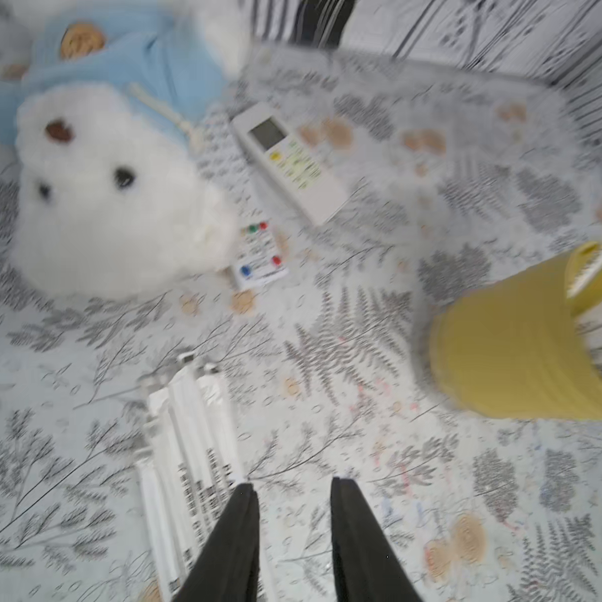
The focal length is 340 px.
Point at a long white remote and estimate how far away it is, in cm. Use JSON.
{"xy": [313, 189], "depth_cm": 33.7}
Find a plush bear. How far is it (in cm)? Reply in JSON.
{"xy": [126, 222], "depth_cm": 19.7}
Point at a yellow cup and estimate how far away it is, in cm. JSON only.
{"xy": [511, 362], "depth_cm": 23.5}
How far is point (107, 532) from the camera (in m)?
0.223
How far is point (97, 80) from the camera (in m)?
0.200
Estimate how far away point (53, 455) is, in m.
0.225
